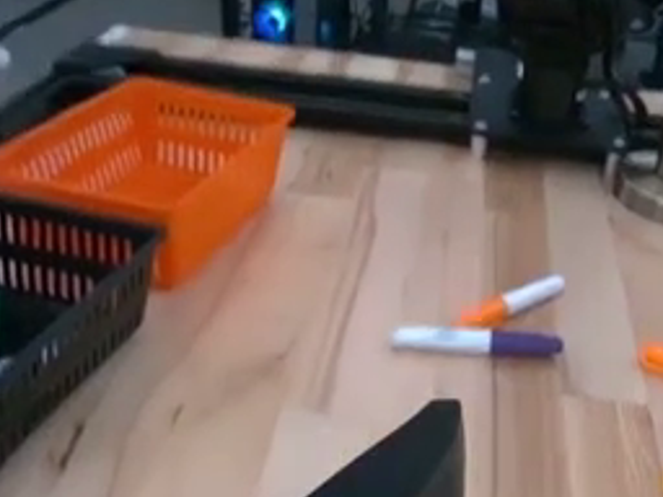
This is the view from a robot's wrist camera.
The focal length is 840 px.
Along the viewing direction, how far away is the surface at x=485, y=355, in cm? 42.8 centimeters
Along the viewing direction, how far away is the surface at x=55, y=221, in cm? 44.7 centimeters
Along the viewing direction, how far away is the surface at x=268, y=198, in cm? 56.3 centimeters
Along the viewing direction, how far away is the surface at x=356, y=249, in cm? 51.8 centimeters
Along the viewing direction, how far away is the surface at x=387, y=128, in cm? 66.7 centimeters
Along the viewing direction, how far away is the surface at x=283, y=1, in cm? 242.7 centimeters
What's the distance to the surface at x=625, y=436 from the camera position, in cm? 37.5 centimeters
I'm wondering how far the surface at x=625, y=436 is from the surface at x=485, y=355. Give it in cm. 8.5 centimeters
